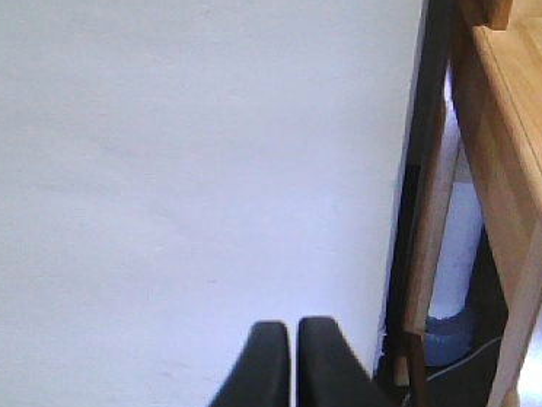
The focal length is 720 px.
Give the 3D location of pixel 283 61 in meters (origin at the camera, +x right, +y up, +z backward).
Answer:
(0.012, 0.140, -0.711)

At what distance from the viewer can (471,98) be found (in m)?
0.703

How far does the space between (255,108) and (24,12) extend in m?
0.240

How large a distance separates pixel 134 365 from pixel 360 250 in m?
0.361

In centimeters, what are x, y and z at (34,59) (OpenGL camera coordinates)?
(-23.4, 14.3, -72.5)

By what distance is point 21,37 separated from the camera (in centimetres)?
71.2

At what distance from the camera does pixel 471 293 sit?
1.348m

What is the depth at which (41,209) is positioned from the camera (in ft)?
2.751

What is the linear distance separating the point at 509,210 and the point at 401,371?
0.730m

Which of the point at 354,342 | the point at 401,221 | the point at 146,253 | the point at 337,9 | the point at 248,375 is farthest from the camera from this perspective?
the point at 401,221

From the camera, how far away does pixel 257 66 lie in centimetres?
71.5

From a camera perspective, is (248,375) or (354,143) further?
(354,143)

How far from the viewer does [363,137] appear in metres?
0.756

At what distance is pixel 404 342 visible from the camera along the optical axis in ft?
4.059

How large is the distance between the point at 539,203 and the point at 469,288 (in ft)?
2.966

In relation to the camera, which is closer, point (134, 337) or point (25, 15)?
point (25, 15)

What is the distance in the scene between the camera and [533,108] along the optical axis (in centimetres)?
55.8

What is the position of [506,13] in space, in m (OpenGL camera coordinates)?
(0.221, 0.178, -0.672)

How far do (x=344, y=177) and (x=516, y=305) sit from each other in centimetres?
28.6

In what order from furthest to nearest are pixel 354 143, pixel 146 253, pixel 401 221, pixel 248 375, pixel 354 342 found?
pixel 401 221 → pixel 354 342 → pixel 146 253 → pixel 354 143 → pixel 248 375

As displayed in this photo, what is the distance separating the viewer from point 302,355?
0.341 feet

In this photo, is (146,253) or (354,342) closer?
(146,253)

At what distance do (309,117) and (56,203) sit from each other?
31.0 centimetres
